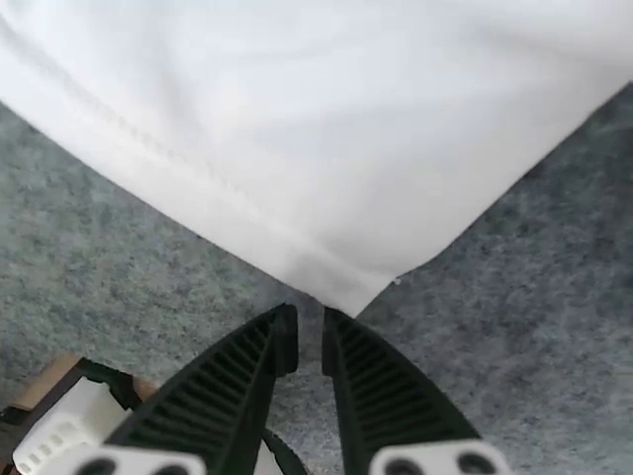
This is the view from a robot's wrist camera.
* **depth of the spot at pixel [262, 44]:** 8.7 cm
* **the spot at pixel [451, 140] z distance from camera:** 9.2 cm
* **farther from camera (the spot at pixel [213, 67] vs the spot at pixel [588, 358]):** the spot at pixel [588, 358]
